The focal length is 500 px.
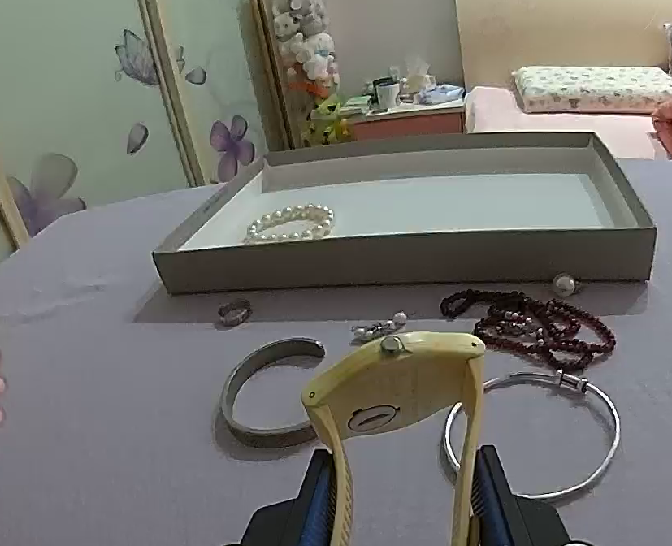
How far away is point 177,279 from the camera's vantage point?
0.344 metres

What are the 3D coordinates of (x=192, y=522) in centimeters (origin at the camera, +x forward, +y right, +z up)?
(17.9, -6.1, -9.8)

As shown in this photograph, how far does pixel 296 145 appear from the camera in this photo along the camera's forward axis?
7.835 ft

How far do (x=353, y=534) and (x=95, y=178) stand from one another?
132.4cm

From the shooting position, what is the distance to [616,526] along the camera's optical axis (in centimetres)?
13.5

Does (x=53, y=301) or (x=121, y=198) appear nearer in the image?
(x=53, y=301)

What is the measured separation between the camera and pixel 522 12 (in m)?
1.835

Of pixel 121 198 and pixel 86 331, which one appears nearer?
pixel 86 331

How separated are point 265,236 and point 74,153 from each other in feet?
3.459

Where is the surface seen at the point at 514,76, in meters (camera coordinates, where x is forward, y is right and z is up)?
(1.888, 0.711, 0.839)

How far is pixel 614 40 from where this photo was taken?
175.7cm

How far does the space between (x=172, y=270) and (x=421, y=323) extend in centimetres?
18.1

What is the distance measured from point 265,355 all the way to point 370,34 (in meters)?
2.181

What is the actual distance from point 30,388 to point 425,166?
375 millimetres

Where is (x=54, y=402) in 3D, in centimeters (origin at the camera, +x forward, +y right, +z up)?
(27.3, -18.0, -7.4)

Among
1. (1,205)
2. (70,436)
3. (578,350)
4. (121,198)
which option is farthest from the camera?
(121,198)

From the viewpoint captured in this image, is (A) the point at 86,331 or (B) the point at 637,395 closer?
(B) the point at 637,395

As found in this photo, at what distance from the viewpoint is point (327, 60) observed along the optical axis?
2065 millimetres

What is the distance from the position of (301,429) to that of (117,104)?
140.7 centimetres

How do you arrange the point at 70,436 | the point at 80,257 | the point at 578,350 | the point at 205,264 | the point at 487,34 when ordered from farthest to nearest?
the point at 487,34 → the point at 80,257 → the point at 205,264 → the point at 70,436 → the point at 578,350

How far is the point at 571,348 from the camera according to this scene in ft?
0.701

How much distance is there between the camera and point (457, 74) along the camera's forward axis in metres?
2.113

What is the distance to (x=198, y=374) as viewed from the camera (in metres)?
0.266
